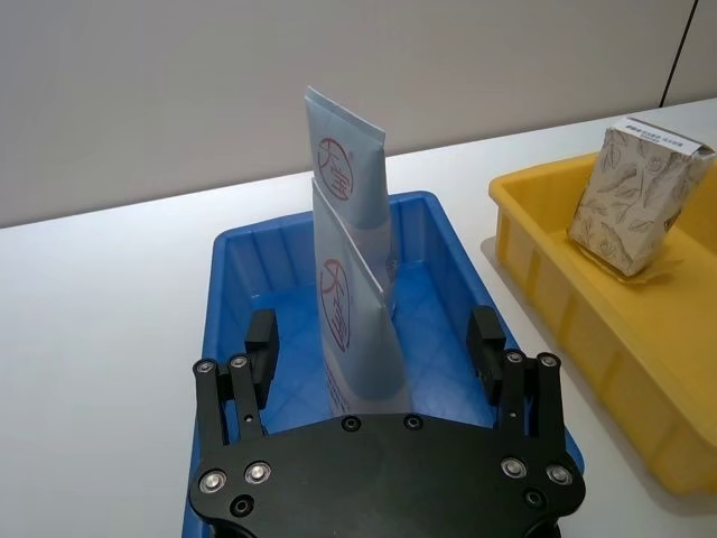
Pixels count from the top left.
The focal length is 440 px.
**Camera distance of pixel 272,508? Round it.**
10 cm.

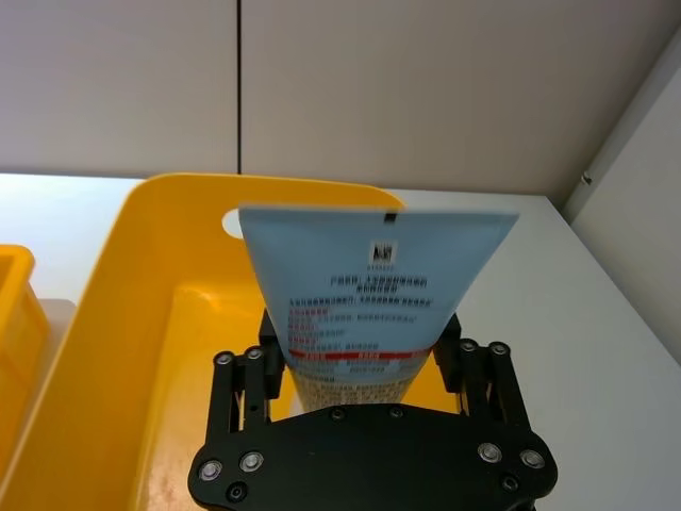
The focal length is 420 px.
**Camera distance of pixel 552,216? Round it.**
55 cm.

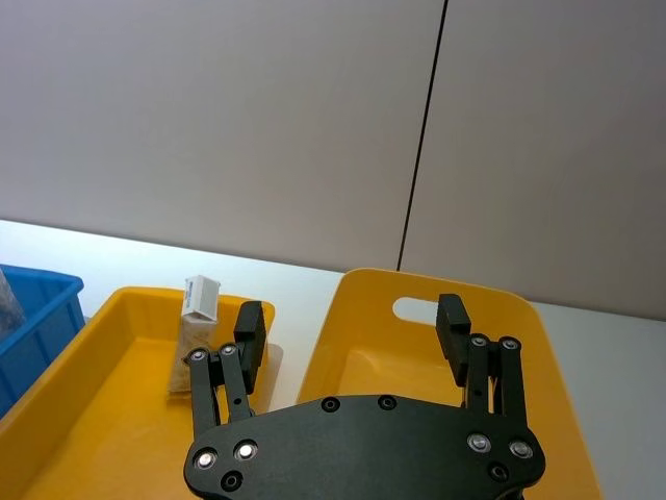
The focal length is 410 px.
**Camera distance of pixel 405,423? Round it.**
11 cm.

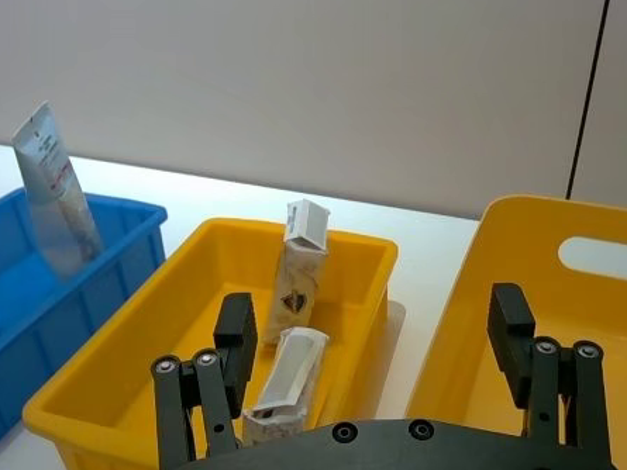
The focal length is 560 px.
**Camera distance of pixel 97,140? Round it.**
78 cm.

